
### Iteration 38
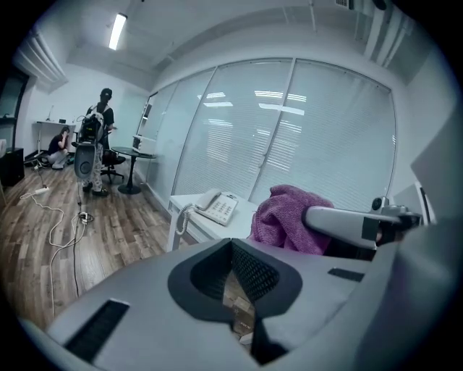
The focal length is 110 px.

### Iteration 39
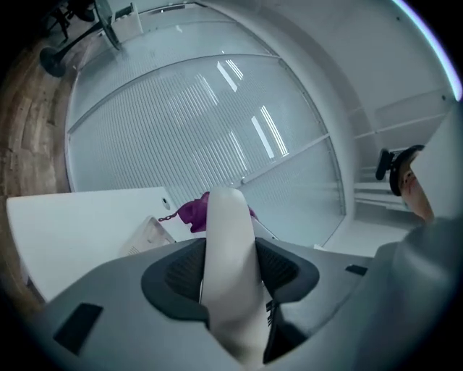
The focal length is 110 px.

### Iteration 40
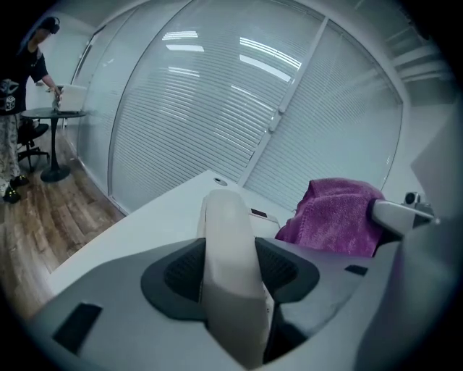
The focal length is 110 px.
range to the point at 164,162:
60.4 cm
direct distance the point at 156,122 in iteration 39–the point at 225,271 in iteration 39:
80.5 cm
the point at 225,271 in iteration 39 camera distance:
7.1 cm
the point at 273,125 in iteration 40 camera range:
47.1 cm
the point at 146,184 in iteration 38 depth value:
212.1 cm
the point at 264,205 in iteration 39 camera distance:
73.6 cm
